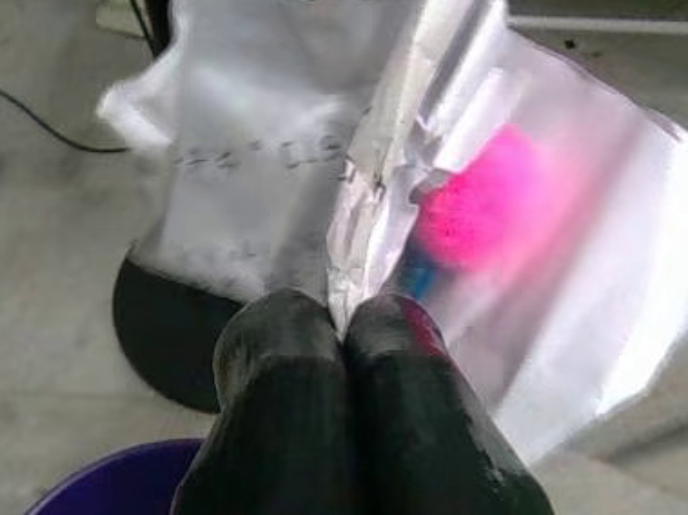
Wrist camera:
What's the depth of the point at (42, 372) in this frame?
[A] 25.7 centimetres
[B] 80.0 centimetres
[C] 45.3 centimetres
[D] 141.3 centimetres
B
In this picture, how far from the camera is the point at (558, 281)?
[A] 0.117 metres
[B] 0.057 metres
A
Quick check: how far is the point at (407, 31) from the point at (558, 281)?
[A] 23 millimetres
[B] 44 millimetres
B
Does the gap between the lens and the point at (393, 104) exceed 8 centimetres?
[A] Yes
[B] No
A
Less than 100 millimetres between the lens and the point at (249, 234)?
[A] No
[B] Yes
A
